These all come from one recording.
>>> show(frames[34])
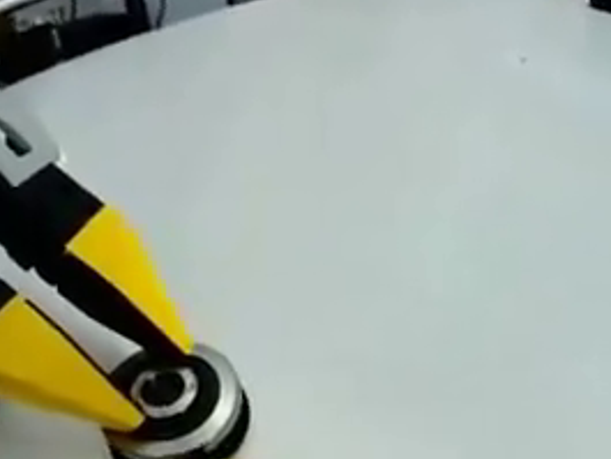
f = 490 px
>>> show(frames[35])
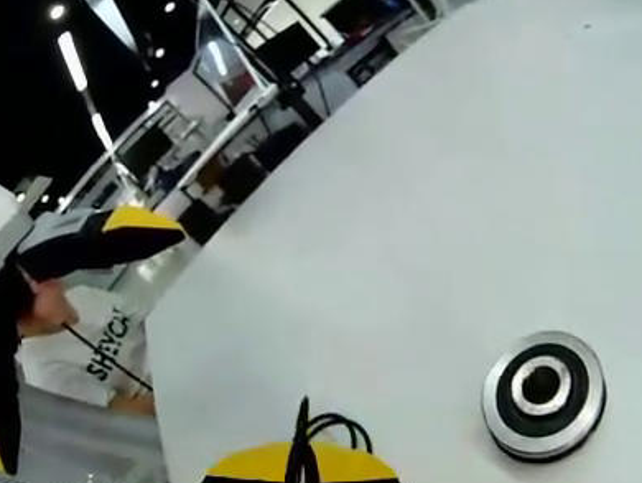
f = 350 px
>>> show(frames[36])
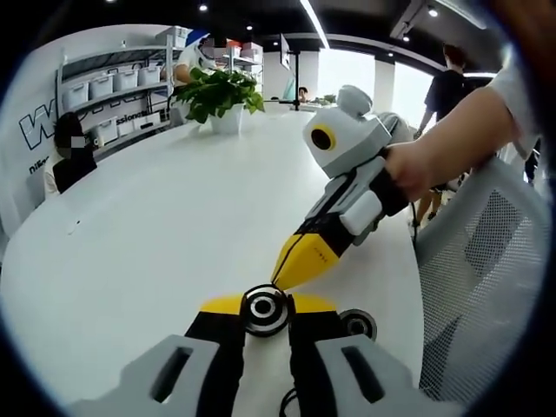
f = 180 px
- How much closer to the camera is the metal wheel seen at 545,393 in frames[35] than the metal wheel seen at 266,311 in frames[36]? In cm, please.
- 4.7 cm
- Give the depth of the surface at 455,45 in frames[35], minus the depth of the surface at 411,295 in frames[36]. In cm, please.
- 35.4 cm
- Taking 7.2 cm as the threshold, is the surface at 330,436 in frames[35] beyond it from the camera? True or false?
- true
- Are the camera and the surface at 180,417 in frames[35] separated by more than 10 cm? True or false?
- true
